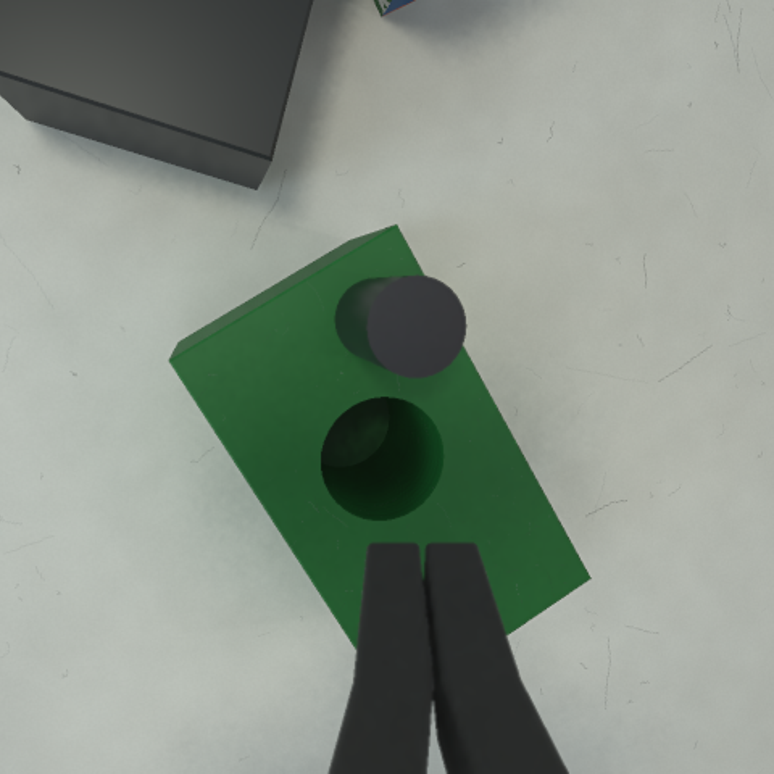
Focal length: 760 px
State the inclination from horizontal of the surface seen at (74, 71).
Roughly 0°
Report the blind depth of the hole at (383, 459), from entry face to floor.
Roughly 5.5 cm
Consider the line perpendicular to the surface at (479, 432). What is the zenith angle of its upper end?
Roughly 0°
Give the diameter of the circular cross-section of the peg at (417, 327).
Roughly 1.8 cm
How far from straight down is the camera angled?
Roughly 15°
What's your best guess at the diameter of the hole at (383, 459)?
Roughly 2.9 cm
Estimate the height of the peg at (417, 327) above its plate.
Roughly 3.5 cm
